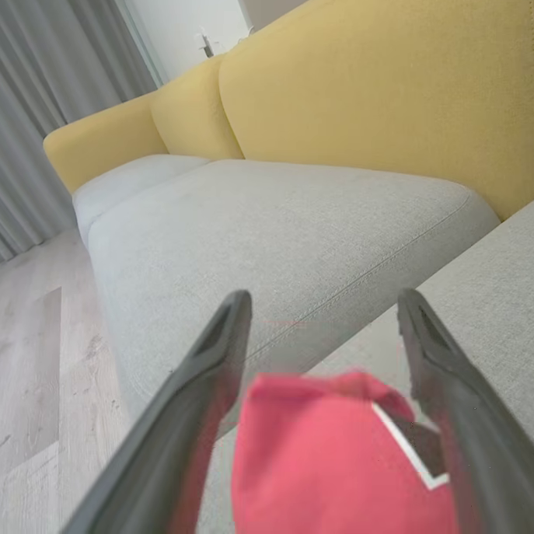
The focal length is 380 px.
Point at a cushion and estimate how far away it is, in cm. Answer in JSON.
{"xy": [319, 237], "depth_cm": 51.5}
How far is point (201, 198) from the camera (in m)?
0.851
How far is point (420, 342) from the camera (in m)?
0.085
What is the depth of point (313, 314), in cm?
42.5
